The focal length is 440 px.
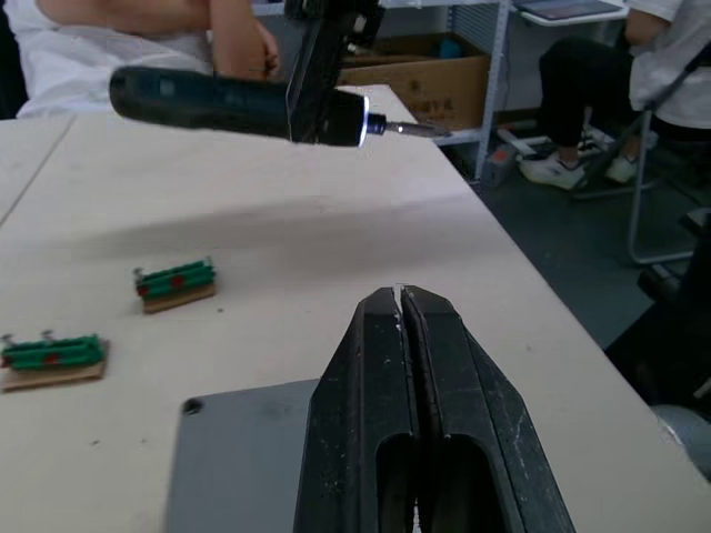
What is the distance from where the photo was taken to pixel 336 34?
0.241 meters

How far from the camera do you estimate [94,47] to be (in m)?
0.802

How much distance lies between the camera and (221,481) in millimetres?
134

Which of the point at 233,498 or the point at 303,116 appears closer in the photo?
the point at 233,498

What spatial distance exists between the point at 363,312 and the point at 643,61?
4.617 ft

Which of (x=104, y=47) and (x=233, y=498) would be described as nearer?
(x=233, y=498)

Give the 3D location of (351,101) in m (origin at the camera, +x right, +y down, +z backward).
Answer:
(-0.003, -0.107, -0.289)

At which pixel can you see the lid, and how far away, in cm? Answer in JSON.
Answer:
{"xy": [240, 455], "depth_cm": 13.9}

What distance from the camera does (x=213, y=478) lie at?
134mm

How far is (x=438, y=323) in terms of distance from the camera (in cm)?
7.4

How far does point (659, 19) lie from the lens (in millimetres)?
1038

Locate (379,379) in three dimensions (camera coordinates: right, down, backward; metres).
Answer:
(0.003, 0.017, -0.065)

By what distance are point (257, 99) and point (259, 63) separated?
631 mm

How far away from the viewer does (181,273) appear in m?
0.267

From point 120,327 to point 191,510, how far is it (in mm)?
162

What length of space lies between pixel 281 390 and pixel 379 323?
0.095 m

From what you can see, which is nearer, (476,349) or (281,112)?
(476,349)

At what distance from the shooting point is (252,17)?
0.797m
